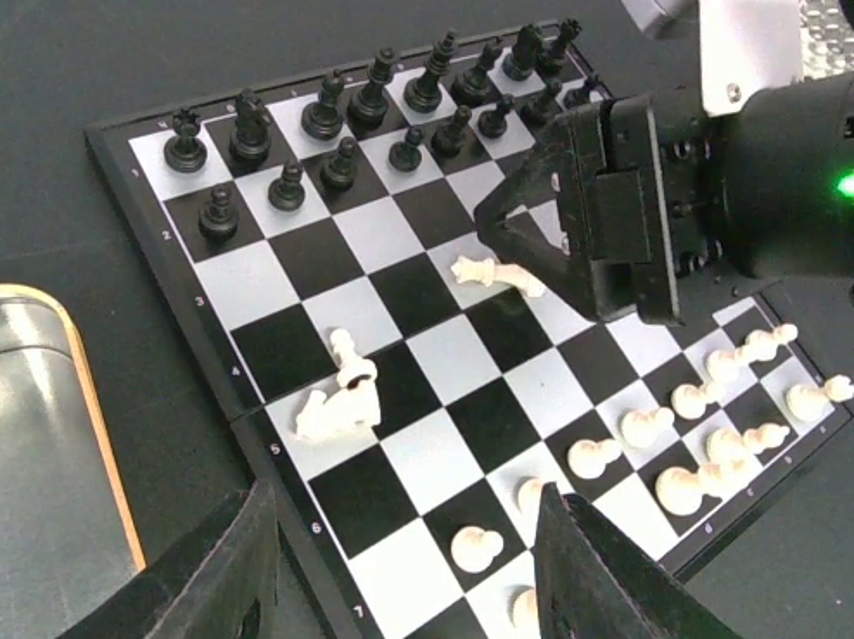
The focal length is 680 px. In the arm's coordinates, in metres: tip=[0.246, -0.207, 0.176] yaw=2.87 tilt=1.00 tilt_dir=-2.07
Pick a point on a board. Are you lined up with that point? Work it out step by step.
Board: pixel (497, 377)
Where the gripper would land, going straight down: (254, 611)
Error right in the image: about 0.089 m
Error up in the image: about 0.092 m
Image right, in the arm's axes = (cos(yaw), sin(yaw)) = (cos(2.87), sin(2.87)) = (-0.963, 0.268)
Image up, in the arm's axes = (-sin(yaw), cos(yaw)) = (-0.268, -0.963)
Move = error right * image right + error up * image up = 0.089 * (-0.963, 0.268) + 0.092 * (-0.268, -0.963) = (-0.110, -0.065) m
Target = tip + move = (0.246, -0.207) + (-0.110, -0.065) = (0.136, -0.272) m
Length of the move = sqrt((-0.110)^2 + (-0.065)^2) = 0.128 m
Lined up (within 0.02 m)? 0.128 >= 0.02, so no
